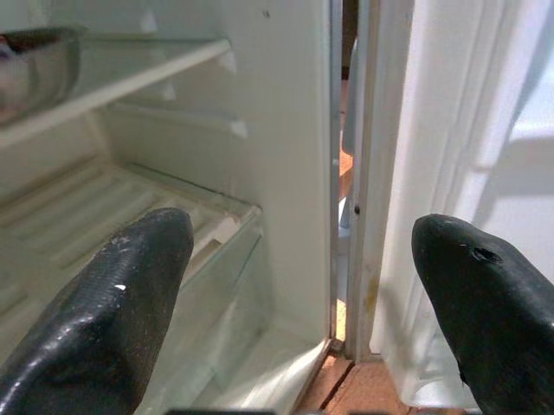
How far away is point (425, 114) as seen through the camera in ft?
0.761

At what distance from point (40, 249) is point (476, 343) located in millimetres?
376

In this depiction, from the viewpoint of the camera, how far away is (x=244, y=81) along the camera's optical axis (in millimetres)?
306

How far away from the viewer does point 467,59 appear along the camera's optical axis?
0.640ft

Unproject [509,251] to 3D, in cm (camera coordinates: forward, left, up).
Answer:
(6.9, -4.6, -0.9)

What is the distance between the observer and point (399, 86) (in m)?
0.239

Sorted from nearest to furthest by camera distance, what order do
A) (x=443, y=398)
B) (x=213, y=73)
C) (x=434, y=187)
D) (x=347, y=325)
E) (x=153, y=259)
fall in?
(x=153, y=259) < (x=434, y=187) < (x=213, y=73) < (x=443, y=398) < (x=347, y=325)

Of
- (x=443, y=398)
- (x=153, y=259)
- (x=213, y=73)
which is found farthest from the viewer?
(x=443, y=398)

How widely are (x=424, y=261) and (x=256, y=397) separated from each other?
0.431 meters

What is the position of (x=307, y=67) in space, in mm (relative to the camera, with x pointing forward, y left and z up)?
(272, -23, 110)

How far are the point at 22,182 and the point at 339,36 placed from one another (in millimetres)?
415

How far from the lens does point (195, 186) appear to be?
428 mm

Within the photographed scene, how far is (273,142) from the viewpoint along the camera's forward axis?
13.04 inches

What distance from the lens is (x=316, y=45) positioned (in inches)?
10.19

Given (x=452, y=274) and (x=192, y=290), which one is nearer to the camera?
(x=452, y=274)

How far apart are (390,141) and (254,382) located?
36.6cm

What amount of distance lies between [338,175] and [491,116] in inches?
5.58

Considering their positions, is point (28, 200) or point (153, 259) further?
point (28, 200)

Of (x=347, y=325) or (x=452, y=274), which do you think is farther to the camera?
(x=347, y=325)

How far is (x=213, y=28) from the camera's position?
0.939 ft

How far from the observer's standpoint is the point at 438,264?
86mm

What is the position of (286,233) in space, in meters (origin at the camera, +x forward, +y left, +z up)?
(0.403, -0.009, -0.030)

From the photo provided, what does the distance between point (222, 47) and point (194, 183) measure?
0.601 ft
